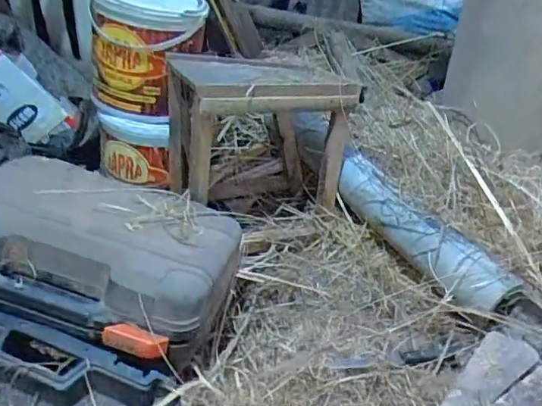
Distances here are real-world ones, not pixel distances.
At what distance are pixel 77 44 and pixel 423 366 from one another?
1.163 meters

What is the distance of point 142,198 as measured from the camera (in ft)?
2.288

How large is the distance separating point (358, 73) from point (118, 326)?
40.85 inches

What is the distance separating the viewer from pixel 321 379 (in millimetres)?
600

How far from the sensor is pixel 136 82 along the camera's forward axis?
0.833 meters

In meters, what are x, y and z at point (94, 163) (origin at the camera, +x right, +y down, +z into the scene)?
(-0.341, -0.075, 1.027)

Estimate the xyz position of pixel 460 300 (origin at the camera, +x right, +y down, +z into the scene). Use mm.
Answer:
(248, 127, 670)

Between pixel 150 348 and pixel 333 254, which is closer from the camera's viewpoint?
pixel 150 348

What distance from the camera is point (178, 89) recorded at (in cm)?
82.3

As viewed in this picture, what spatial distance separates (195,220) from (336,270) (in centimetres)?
23.9

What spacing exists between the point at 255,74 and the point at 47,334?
50.0 centimetres

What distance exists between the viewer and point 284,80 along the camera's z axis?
0.855 metres

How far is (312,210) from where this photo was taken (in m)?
0.888

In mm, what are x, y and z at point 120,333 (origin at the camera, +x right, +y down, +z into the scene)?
(-157, 136, 552)

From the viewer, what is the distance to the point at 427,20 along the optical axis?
5.762 ft

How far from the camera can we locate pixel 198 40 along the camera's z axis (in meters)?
0.854

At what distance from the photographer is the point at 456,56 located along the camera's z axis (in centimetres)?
94.0

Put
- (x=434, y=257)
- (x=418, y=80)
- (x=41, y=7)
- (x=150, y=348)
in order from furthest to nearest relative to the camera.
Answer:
(x=418, y=80)
(x=41, y=7)
(x=434, y=257)
(x=150, y=348)

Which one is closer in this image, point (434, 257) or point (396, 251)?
point (434, 257)

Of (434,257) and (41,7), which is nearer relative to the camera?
(434,257)

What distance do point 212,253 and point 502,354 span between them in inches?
13.96

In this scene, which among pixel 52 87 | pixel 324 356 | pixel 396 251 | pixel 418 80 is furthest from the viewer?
pixel 418 80

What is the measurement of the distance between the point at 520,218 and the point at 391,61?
82.8cm
